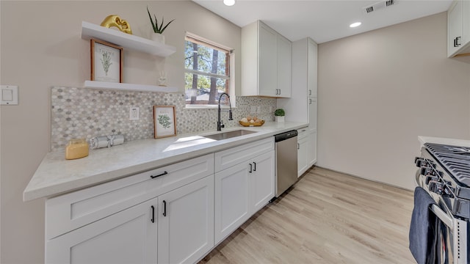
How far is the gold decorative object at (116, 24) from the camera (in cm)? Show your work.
Endpoints: (100, 23), (132, 32)
Physical size ≈ 24.7 cm
Size in pixels = √((132 − 100)² + (32 − 23)²) = 33 px
Focal length ≈ 170 px
Depth = focal length × physical size ÷ size in pixels = 170 × 24.7 ÷ 33 = 127.2 cm
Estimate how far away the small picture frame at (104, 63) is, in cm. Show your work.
Endpoints: (105, 41), (105, 81)
Physical size ≈ 30.7 cm
Size in pixels = 81 − 41 = 40 px
Depth = focal length × physical size ÷ size in pixels = 170 × 30.7 ÷ 40 = 130.5 cm
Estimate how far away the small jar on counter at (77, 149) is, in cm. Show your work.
Endpoints: (65, 149), (89, 149)
Physical size ≈ 14.0 cm
Size in pixels = 89 − 65 = 24 px
Depth = focal length × physical size ÷ size in pixels = 170 × 14.0 ÷ 24 = 99.2 cm
